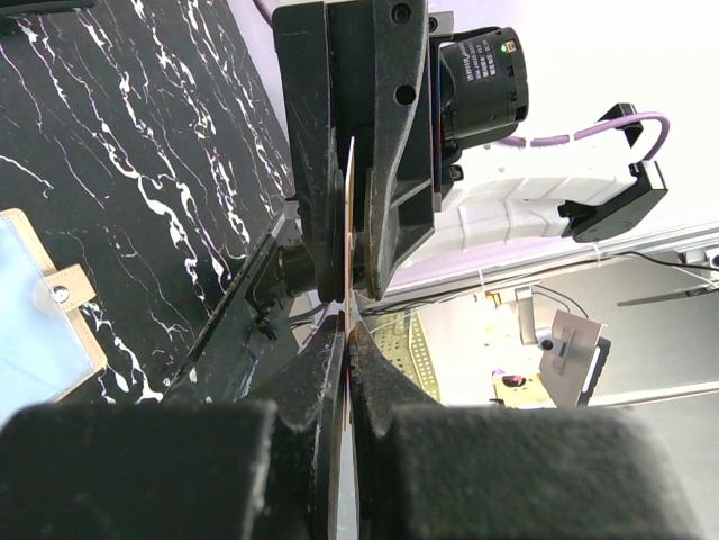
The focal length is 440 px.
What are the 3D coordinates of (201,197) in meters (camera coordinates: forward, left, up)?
(0.434, 0.148, 0.075)

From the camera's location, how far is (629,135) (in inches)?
15.65

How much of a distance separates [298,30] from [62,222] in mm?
200

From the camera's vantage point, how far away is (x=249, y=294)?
47.2 cm

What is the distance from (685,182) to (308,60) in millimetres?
798

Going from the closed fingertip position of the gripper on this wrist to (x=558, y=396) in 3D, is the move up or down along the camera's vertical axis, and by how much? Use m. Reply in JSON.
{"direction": "down", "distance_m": 0.225}

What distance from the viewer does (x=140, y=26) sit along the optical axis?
0.404m

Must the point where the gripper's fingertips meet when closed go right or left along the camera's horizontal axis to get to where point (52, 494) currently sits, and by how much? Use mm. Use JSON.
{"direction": "left", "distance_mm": 19}

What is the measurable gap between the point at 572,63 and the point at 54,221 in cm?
71.7

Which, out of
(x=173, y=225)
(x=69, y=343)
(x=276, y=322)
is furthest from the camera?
(x=276, y=322)

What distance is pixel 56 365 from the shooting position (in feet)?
0.770

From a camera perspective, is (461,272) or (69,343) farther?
(461,272)

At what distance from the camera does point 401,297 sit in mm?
890

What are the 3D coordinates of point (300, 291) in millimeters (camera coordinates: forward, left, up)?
(554, 64, -24)

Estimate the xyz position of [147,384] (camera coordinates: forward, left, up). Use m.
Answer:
(0.309, 0.144, -0.078)

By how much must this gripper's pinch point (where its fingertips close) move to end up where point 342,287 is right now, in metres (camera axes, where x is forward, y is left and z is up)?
(0.002, 0.001, 0.014)

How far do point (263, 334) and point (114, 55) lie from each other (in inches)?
11.58

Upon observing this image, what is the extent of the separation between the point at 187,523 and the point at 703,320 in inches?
95.85

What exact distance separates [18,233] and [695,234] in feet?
3.042

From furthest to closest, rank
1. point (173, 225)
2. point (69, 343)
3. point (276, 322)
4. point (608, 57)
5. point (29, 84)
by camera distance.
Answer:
1. point (608, 57)
2. point (276, 322)
3. point (173, 225)
4. point (29, 84)
5. point (69, 343)

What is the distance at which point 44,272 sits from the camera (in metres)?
0.249

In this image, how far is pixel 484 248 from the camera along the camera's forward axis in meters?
0.827

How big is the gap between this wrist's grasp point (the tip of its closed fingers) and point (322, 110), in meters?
0.083

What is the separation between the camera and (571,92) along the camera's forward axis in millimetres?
685

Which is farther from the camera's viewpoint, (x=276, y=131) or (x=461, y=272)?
(x=461, y=272)

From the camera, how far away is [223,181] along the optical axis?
0.482 m

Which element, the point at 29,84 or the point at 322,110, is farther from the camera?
the point at 29,84
